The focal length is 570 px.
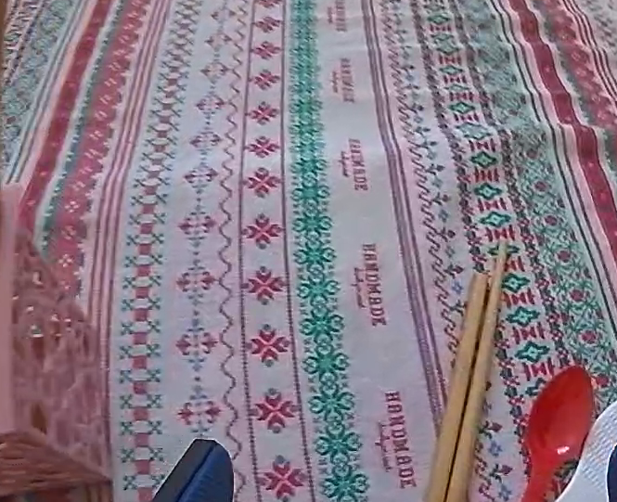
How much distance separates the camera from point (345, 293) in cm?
25.8

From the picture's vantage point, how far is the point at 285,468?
0.722ft

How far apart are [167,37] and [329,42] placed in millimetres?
110

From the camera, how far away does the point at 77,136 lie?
0.318m

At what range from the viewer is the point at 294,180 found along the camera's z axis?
0.291 meters

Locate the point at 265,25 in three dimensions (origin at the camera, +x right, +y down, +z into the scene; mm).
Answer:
(-34, -153, 370)

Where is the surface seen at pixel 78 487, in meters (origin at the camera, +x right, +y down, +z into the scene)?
(-0.101, 0.095, 0.214)

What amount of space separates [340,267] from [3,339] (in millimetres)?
161

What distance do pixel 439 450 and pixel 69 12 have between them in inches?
15.43

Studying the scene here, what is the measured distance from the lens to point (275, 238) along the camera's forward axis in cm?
27.5

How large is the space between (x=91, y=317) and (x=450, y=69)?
0.261 meters

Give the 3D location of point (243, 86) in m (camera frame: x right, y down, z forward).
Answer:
(-0.042, -0.099, 0.339)

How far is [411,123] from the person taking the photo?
323mm

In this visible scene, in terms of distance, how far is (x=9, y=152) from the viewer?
0.312 meters

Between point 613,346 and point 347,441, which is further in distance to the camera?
point 613,346

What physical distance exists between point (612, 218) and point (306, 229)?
16.8cm

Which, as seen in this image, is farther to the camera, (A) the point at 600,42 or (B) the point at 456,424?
(A) the point at 600,42

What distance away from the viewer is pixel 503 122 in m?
0.323

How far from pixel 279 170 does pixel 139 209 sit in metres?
0.075

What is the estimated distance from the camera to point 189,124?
1.057 feet

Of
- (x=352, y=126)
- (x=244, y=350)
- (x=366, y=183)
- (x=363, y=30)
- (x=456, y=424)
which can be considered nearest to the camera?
(x=456, y=424)

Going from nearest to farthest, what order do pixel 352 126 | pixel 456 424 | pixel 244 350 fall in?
pixel 456 424
pixel 244 350
pixel 352 126

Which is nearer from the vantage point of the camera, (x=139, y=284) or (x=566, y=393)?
(x=566, y=393)
